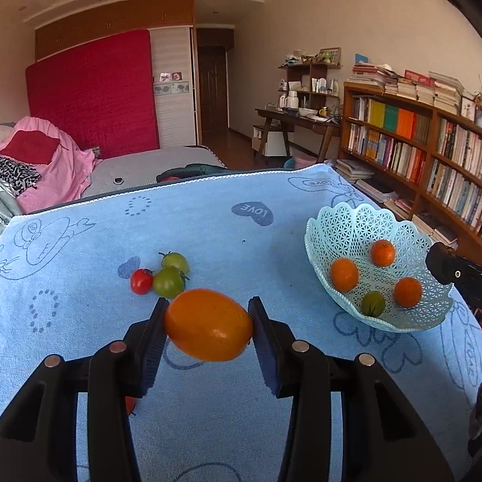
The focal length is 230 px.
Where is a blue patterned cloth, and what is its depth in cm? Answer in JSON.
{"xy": [62, 333], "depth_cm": 19.7}
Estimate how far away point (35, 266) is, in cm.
27.0
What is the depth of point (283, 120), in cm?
187.5
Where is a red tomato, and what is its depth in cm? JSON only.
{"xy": [141, 281], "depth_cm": 23.7}
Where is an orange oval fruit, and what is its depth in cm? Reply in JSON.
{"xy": [208, 324], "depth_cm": 9.6}
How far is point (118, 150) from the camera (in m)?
2.612
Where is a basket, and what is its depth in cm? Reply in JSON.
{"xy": [352, 230], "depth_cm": 28.6}
